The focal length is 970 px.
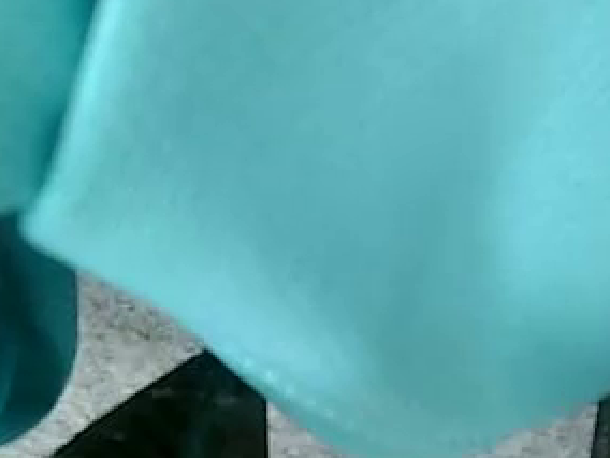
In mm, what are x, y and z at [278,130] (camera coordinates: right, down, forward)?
(-2, -8, 76)

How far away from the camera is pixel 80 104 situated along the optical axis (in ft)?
0.223

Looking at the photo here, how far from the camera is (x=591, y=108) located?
7.9cm

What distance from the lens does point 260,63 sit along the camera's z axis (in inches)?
2.84

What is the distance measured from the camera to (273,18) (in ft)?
0.231

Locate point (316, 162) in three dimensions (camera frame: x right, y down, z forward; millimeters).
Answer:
(1, -5, 80)

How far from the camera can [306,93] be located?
0.075 m

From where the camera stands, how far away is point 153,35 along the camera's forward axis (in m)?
0.068

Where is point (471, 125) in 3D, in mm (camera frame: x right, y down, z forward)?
(14, -9, 81)

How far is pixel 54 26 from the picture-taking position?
0.213 ft

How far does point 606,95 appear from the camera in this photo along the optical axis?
7.9 cm

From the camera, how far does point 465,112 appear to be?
0.265ft
